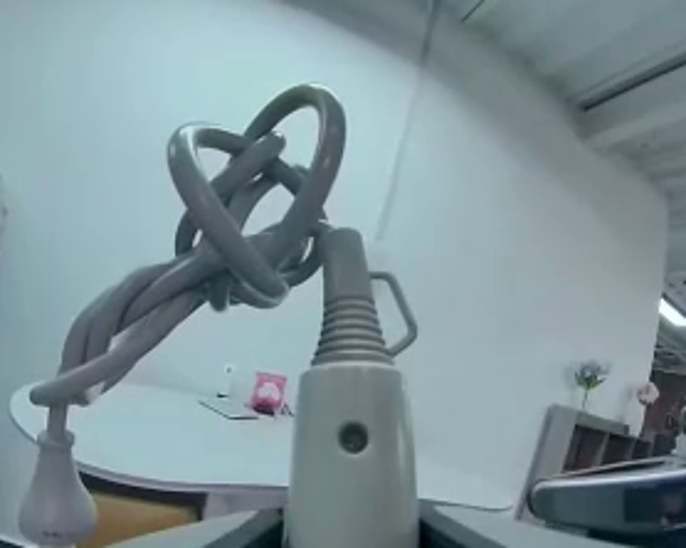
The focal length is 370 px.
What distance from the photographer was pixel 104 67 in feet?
3.37

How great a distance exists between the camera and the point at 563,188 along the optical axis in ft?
5.34

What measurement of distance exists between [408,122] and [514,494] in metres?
1.60

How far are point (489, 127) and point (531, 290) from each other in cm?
71.1

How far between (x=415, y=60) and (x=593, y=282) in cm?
130.4

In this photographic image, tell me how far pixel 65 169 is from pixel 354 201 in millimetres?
911

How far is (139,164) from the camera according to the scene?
3.406 feet

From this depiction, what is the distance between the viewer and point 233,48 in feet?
3.85

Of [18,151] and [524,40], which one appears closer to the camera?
[18,151]

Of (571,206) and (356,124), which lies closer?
(356,124)

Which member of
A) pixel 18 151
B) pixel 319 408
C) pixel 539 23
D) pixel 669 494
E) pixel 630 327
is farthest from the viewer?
pixel 630 327

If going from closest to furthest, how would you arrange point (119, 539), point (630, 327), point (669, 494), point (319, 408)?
point (319, 408) < point (669, 494) < point (119, 539) < point (630, 327)

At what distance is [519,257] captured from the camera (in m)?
1.48

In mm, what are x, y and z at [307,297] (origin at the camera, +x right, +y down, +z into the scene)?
(-112, 72, 1164)

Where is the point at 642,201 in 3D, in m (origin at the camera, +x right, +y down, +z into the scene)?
(1.773, -0.487, 1.890)

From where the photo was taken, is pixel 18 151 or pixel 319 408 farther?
pixel 18 151

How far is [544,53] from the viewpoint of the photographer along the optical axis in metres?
1.55

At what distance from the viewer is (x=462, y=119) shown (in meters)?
1.46

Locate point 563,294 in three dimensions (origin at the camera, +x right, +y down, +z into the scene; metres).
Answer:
(1.004, 0.073, 1.556)

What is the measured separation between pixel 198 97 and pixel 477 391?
142.7cm

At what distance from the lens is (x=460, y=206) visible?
1.40 m

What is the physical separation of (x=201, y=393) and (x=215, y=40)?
115.6 centimetres

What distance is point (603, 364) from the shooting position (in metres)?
1.42
